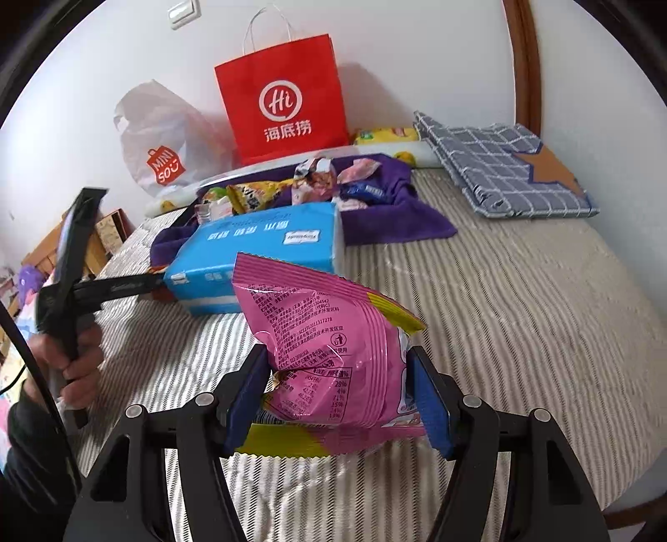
- Distance from camera to the surface at (x=372, y=258): does it exceed 57 cm? True or false?
- False.
- depth from camera for the surface at (x=354, y=260)
[cm] Use a full sentence.
- From where the picture was taken, the surface at (x=354, y=260) is about 25.1 cm away.
- which is deeper the surface at (x=318, y=136) or the surface at (x=432, y=369)
Use a full sentence.
- Given the surface at (x=318, y=136) and the surface at (x=432, y=369), the farther one from the lens is the surface at (x=318, y=136).
- Checking: how far is the surface at (x=216, y=204) from my camera right now? [cm] Use a full sentence.
- The depth of the surface at (x=216, y=204) is 31.4 cm.
